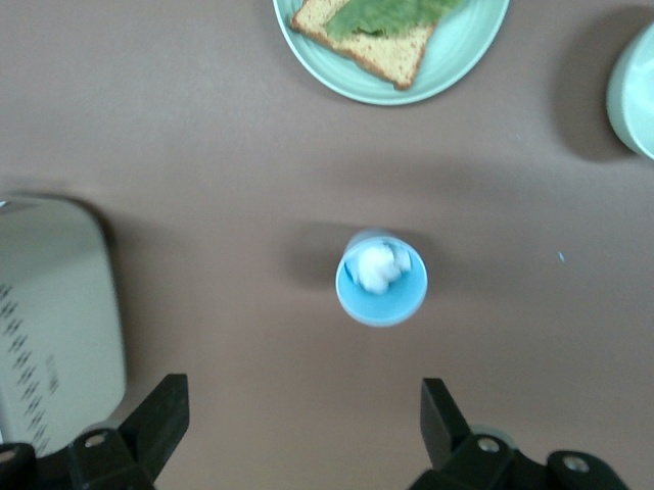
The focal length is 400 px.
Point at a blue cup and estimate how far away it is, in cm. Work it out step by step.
Pixel: (386, 308)
Endpoints: (340, 260), (422, 301)
Size in pixels = sqrt((422 - 340)**2 + (301 - 260)**2) = 92 px
Real size ~ 8.9 cm
Depth = focal length * real size / size in pixels = 400 * 8.9 / 92 = 38.7 cm
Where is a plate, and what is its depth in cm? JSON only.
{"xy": [464, 35], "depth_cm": 34.5}
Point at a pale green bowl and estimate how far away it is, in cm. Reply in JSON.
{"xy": [629, 94], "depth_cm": 35.3}
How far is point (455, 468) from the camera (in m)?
0.09
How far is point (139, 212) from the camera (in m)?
0.41
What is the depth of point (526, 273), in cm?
41.7
